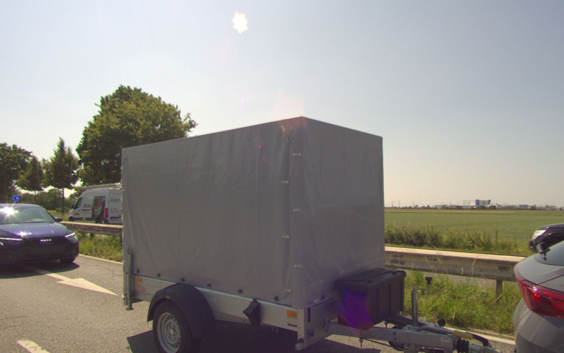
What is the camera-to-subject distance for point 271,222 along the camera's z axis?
303 cm

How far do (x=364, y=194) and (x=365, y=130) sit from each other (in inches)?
22.6

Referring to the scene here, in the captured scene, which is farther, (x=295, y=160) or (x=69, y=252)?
(x=69, y=252)

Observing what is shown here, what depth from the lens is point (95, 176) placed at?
134 feet

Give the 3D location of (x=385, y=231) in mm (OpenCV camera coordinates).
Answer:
(994, 517, 3805)

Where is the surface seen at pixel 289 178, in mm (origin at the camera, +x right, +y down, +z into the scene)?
(59, 12, 2934)

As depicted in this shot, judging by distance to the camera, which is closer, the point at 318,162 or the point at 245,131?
the point at 318,162

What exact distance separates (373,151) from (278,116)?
44.6 inches

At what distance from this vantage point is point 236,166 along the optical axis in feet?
10.7

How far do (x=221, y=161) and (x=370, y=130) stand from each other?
4.54 feet

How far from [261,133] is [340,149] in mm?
667

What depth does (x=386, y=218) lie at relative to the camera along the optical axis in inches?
151

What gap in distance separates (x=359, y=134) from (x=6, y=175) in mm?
73082

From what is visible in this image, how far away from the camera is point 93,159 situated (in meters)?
35.7

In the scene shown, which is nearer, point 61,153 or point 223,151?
point 223,151

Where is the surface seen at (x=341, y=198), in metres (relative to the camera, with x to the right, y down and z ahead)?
(0.49, 0.17, 3.23)

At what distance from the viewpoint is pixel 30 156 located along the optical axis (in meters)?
67.3

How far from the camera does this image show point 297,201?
113 inches

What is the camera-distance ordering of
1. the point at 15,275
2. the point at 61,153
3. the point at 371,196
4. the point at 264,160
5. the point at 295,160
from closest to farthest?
the point at 295,160 → the point at 264,160 → the point at 371,196 → the point at 15,275 → the point at 61,153

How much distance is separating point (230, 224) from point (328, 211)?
850 mm

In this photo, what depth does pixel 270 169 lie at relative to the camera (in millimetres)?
3052

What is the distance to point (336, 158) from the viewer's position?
3.19m

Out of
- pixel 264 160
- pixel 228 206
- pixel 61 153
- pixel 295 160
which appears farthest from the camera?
pixel 61 153
